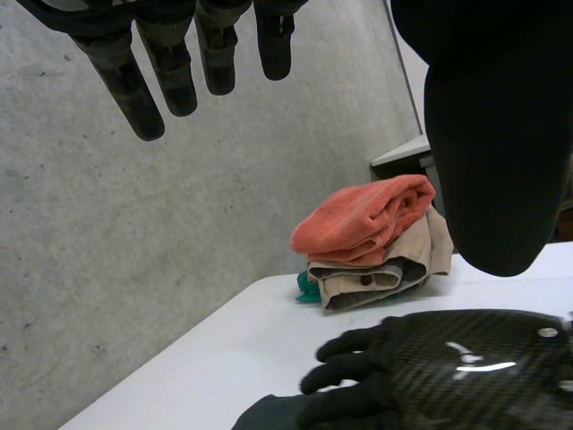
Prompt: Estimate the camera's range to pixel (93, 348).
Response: About 60.9 cm.

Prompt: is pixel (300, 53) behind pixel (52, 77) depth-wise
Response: Yes.

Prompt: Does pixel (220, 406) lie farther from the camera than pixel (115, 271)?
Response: No.

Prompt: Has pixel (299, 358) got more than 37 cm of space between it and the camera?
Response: Yes.

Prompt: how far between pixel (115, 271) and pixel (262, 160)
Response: About 55.5 cm.

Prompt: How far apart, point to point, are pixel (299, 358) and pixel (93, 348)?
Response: About 37.4 cm.

